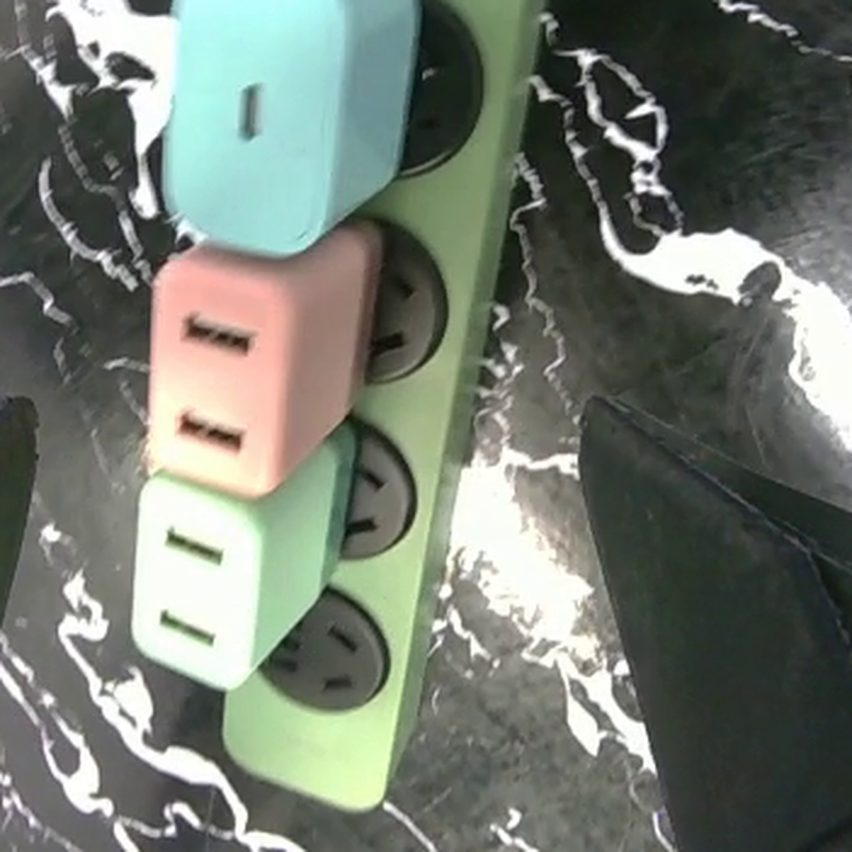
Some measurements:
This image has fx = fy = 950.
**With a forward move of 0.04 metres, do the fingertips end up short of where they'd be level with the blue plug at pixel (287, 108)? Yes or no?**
No.

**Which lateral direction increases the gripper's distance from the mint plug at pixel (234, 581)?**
Right.

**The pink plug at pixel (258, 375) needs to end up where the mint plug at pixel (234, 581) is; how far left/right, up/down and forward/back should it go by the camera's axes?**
0.005 metres left / 0.038 metres down / 0.015 metres forward.

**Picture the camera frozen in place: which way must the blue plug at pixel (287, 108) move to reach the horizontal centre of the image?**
Right.

